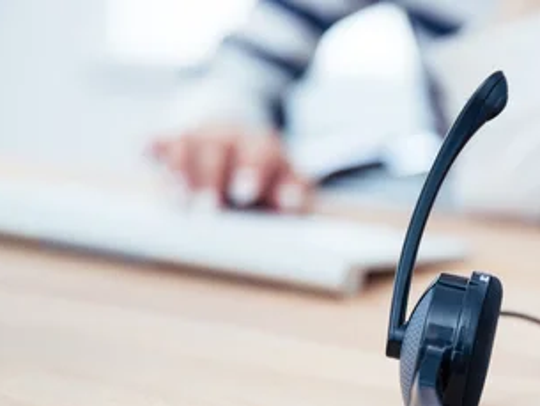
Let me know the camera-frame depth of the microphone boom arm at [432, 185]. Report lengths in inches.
19.5 inches
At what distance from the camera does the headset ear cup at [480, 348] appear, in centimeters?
47.4 centimeters
